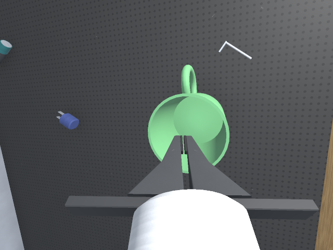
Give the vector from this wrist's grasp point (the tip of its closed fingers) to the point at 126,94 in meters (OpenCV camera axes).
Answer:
(-0.091, -0.070, 0.189)

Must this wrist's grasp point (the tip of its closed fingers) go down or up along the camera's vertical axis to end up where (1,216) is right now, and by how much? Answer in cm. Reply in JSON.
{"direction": "down", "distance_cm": 24.8}

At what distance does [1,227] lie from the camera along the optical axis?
470 mm

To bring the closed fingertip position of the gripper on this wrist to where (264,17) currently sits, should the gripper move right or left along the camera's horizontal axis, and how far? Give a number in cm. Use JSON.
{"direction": "right", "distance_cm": 12.7}

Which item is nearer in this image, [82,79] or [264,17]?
[264,17]

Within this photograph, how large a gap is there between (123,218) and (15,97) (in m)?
0.398

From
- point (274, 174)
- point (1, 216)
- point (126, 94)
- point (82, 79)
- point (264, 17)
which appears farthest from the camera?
point (1, 216)

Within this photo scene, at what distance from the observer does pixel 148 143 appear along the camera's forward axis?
1.085 ft

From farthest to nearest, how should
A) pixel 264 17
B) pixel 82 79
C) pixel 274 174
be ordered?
pixel 82 79
pixel 274 174
pixel 264 17

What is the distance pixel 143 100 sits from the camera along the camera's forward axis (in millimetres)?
317

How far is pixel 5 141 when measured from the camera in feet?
1.493

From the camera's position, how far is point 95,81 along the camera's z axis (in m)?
0.339

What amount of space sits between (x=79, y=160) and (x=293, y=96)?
0.437 metres

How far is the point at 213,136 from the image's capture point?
287mm

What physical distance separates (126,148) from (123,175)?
0.064 metres

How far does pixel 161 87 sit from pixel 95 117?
0.530 feet

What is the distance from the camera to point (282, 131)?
10.21 inches

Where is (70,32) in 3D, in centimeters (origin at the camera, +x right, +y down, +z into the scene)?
(-19.2, -18.5, 33.5)

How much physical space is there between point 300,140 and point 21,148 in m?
0.619

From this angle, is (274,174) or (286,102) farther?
(274,174)

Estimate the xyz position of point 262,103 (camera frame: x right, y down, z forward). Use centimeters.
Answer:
(15.0, -3.4, 26.0)

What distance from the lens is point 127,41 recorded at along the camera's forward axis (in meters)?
0.304

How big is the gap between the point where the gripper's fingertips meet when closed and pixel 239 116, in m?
0.176

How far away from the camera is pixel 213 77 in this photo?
0.273 metres

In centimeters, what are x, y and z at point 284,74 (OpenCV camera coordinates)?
(17.4, -7.4, 24.5)

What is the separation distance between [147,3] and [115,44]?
0.293 feet
